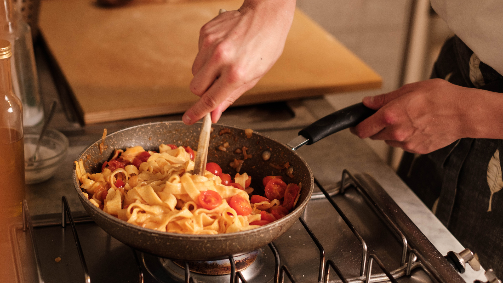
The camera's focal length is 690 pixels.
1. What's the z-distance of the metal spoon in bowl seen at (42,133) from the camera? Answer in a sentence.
The metal spoon in bowl seen at (42,133) appears at a camera distance of 0.931 metres.
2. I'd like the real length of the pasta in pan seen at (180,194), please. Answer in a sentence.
In the real world, the longest dimension of the pasta in pan seen at (180,194) is about 0.240 metres.
